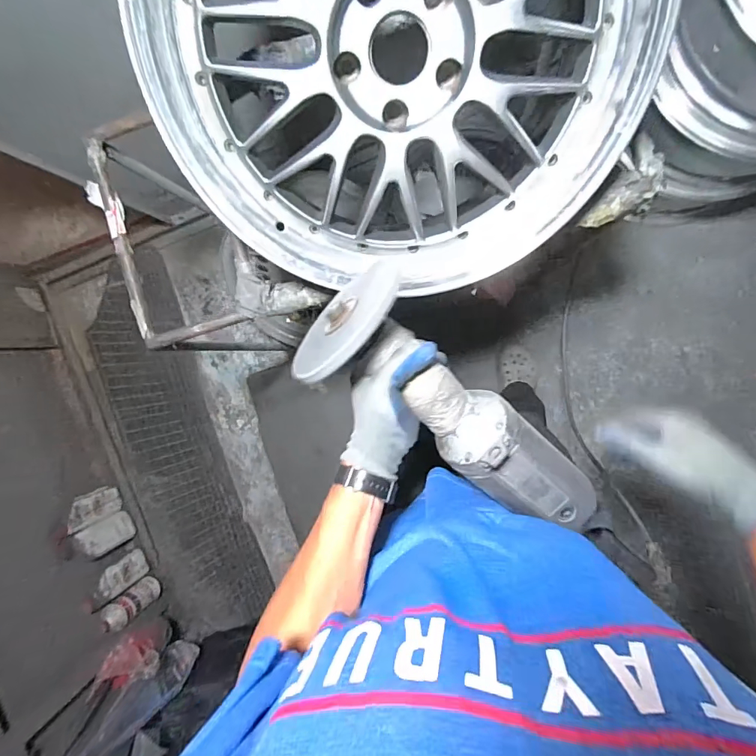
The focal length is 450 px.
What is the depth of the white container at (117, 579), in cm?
140.8
